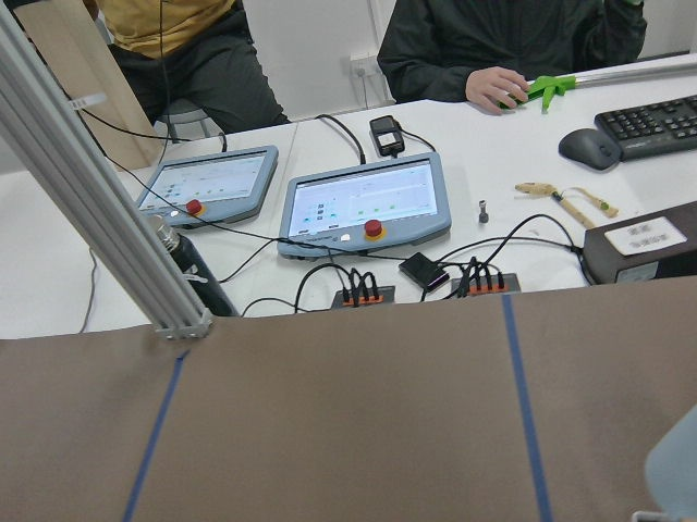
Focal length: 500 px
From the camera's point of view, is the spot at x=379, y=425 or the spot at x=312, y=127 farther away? spot at x=312, y=127
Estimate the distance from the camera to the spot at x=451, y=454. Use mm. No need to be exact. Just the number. 472
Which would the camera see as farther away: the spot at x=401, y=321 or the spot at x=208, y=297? spot at x=208, y=297
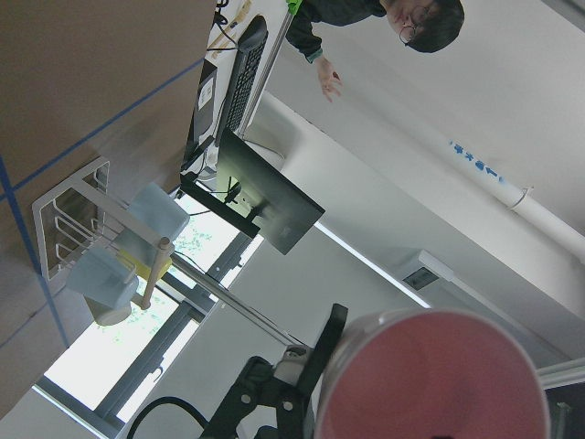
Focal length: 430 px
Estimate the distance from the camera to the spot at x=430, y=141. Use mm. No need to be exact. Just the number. 2469
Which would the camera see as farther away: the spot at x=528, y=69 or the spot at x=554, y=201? spot at x=554, y=201
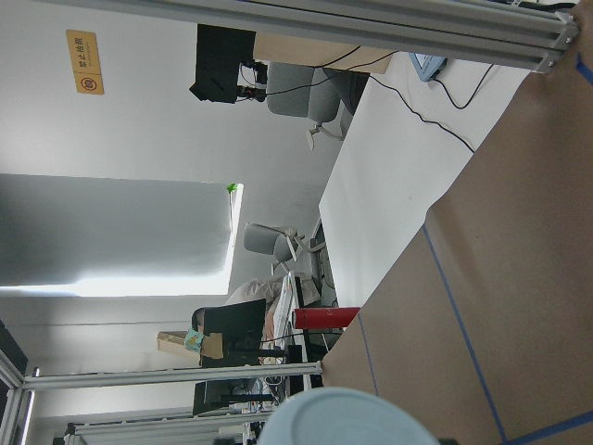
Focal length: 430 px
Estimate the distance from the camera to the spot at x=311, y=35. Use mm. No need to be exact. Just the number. 465
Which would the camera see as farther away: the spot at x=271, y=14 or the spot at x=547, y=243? spot at x=547, y=243
